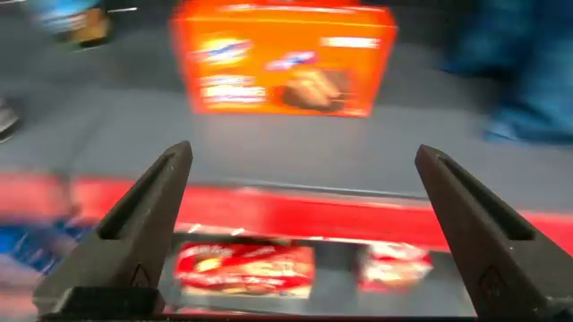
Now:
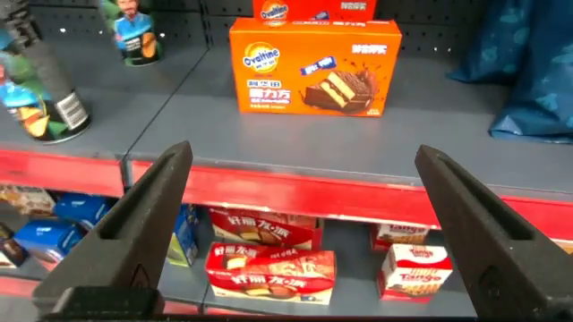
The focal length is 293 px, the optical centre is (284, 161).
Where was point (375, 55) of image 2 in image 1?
[364, 49]
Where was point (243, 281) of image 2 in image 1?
[219, 281]
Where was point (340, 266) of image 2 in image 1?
[319, 258]
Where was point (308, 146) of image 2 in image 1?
[285, 156]
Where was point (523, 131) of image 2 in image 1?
[520, 133]
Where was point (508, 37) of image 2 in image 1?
[507, 26]
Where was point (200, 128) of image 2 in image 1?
[158, 132]
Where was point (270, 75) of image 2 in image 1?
[238, 70]
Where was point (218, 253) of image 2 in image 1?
[191, 253]
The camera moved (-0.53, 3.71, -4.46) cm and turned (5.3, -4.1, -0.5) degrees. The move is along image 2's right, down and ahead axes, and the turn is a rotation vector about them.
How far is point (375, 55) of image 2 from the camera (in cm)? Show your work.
Match in image 1: (364, 49)
Lens distortion: small
With the camera's turn undone = (364, 49) rotated by (-5.3, 4.1, 0.5) degrees = (385, 78)
Shift in y = 78 − 55 = 23 px
Pixels from centre = 78 − 161 = -83 px
Depth = (focal length × move down − pixels from centre × move ahead) / shift = (293 × 3.71 − (-83) × (-4.46)) / 23 = (1087.03 − 370.18) / 23 = 716.85 / 23 = 31.2 cm
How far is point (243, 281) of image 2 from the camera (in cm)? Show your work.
Match in image 1: (219, 281)
Lens distortion: small
With the camera's turn undone = (219, 281) rotated by (-5.3, 4.1, 0.5) degrees = (237, 312)
Shift in y = 312 − 281 = 31 px
Pixels from centre = 312 − 161 = 151 px
Depth = (focal length × move down − pixels from centre × move ahead) / shift = (293 × 3.71 − 151 × (-4.46)) / 31 = (1087.03 − (-673.46)) / 31 = 1760.49 / 31 = 56.8 cm
